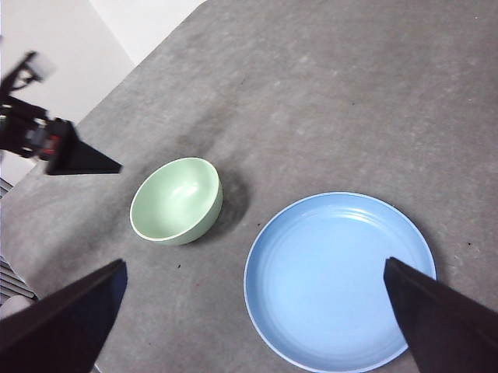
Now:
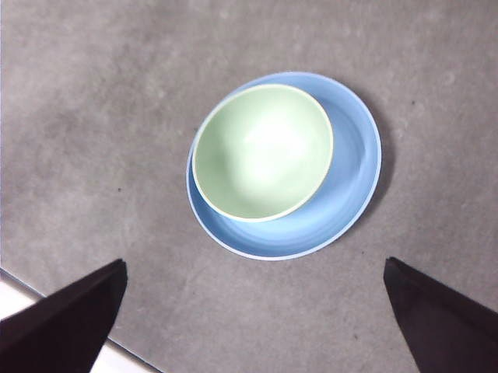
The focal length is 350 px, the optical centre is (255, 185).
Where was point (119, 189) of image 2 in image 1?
[179, 266]
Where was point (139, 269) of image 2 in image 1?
[181, 349]
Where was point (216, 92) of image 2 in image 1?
[283, 195]
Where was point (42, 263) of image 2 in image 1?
hidden
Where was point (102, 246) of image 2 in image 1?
[151, 318]
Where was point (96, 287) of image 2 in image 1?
on the gripper
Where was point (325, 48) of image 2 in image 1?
[388, 176]
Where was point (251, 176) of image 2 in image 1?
[305, 281]
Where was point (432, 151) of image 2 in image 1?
[486, 294]
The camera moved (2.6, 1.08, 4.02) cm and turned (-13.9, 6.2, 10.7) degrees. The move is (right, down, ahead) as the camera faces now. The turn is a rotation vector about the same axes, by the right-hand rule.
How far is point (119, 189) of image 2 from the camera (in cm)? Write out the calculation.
Same point in image 1: (179, 266)
Lens distortion: small
Without the rotation = (179, 266) rotated by (13.9, -6.2, -10.7) degrees = (150, 197)
Disparity in x = 150 − 119 = 31 px
Pixels from centre = 150 − 255 = -105 px
Depth = (focal length × move right − pixels from centre × move ahead) ÷ disparity = (350 × 2.6 − (-105) × 4.02) ÷ 31 = (910 − (-422.1)) ÷ 31 = 1332.1 ÷ 31 = 43.0 cm
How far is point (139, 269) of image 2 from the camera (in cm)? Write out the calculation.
Same point in image 1: (181, 349)
Lens distortion: small
Without the rotation = (181, 349) rotated by (13.9, -6.2, -10.7) degrees = (171, 271)
Disparity in x = 171 − 139 = 32 px
Pixels from centre = 171 − 255 = -84 px
Depth = (focal length × move right − pixels from centre × move ahead) ÷ disparity = (350 × 2.6 − (-84) × 4.02) ÷ 32 = (910 − (-337.68)) ÷ 32 = 1247.68 ÷ 32 = 39.0 cm
